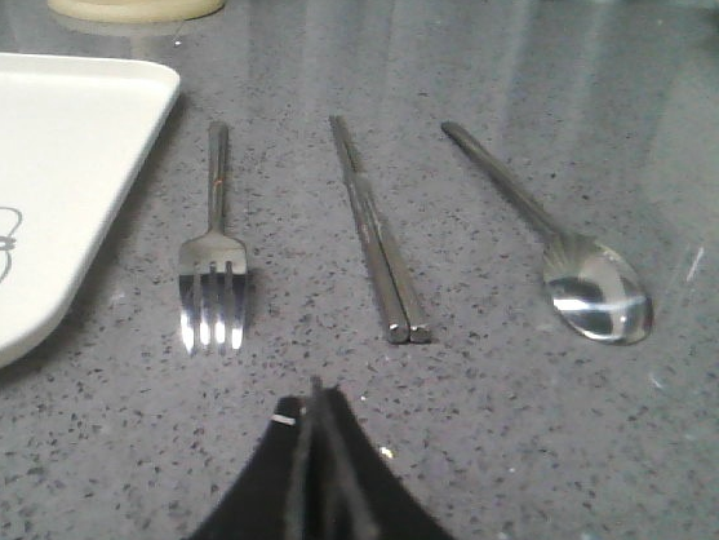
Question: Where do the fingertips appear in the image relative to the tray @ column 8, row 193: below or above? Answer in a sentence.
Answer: The fingertips appear below the tray @ column 8, row 193 in the image.

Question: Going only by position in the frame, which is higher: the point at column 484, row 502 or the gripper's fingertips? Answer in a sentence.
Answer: In the frame, the gripper's fingertips appear higher than the point at column 484, row 502.

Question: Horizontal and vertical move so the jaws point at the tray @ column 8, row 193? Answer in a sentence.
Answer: For a straight-on approach to the tray @ column 8, row 193, shift the end effector 13.1 centimeters to the left and 0.4 centimeters up.

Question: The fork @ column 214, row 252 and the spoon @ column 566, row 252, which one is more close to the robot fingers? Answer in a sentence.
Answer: Between the spoon @ column 566, row 252 and the fork @ column 214, row 252, the end-of-arm tool is nearest to the fork.

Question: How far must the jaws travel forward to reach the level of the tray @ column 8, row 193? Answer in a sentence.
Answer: The forward distance from the fingertips along the gripper's axis to the tray @ column 8, row 193 is 17.2 centimeters.

